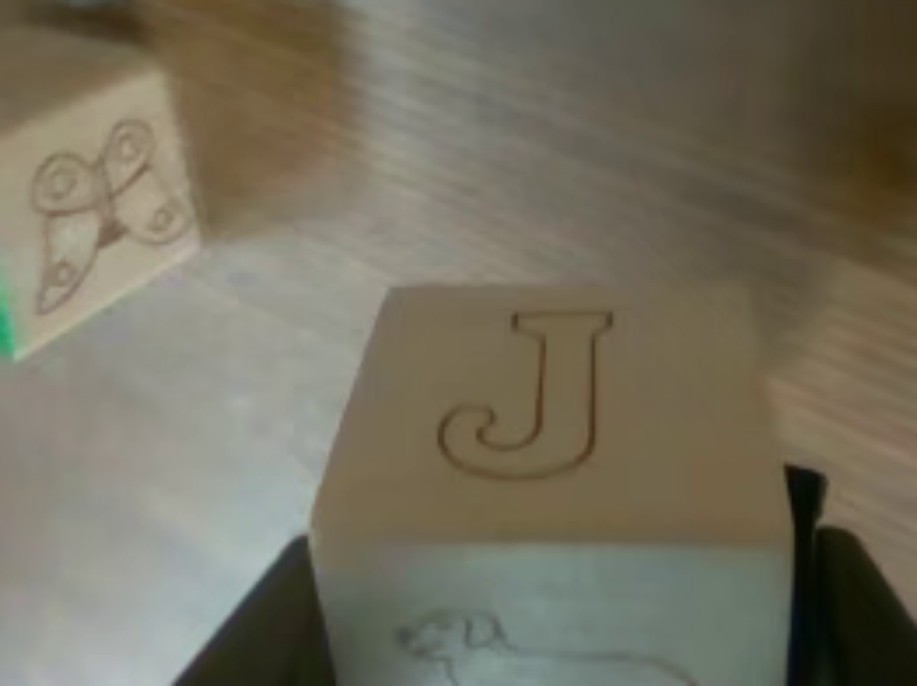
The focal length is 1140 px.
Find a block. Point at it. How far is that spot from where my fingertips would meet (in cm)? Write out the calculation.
Where the fingertips would meet: at (505, 603), depth: about 9.5 cm
Block: at (554, 505), depth: about 6.9 cm
Forward = object depth - fingertip depth = 6.9 - 9.5 = -2.6 cm
Right of the fingertips: about 0.3 cm
Down from the fingertips: about -1.6 cm
Distance = sqrt(forward^2 + right^2 + down^2) = sqrt((-2.6)^2 + 0.3^2 + (-1.6)^2) = 3.1 cm
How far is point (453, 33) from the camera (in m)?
0.118
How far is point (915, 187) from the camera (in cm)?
9.8
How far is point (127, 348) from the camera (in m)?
0.182
